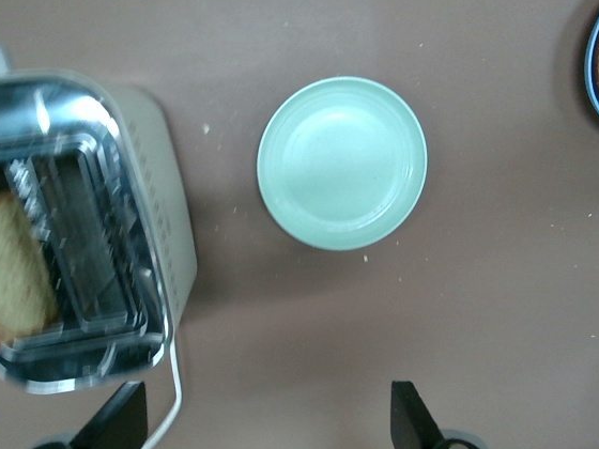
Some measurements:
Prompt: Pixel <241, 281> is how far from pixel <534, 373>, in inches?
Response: Around 18.3 in, point to point.

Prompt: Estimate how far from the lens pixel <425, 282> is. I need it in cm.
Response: Pixel <425, 282> sits about 55.9 cm away.

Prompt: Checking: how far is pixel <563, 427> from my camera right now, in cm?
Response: Looks like 65.4 cm.

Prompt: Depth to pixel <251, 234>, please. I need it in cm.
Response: Estimated at 51.5 cm.

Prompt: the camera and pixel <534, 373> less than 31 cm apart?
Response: no

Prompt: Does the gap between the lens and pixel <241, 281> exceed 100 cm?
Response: no

